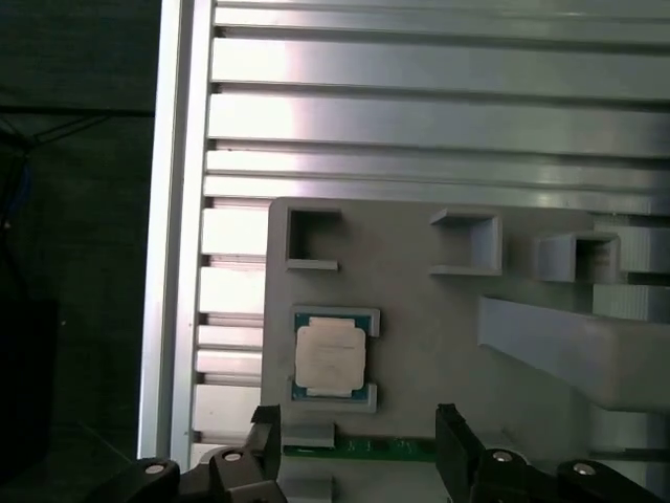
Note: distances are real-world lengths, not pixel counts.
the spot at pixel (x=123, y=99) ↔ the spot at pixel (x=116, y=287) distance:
52.7 cm
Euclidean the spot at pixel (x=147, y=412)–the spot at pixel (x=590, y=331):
26.8 cm
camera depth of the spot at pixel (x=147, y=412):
28.0 cm
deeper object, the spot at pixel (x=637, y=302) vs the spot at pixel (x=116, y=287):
the spot at pixel (x=116, y=287)
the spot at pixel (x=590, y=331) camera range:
14.4 cm
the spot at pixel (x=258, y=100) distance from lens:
28.7 cm
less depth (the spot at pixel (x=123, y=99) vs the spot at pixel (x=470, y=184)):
the spot at pixel (x=470, y=184)
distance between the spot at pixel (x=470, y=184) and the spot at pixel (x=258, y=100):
15.8 cm
